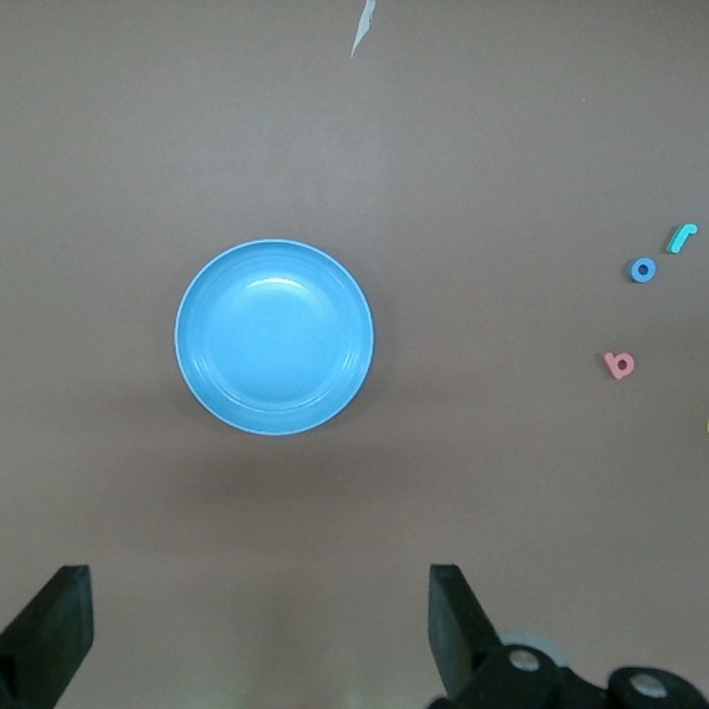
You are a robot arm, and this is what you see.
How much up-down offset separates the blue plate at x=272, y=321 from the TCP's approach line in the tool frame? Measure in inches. up: 2.6
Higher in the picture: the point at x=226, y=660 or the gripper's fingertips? the gripper's fingertips
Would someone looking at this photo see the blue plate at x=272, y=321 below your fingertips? no
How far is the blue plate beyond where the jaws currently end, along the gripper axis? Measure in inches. 16.9
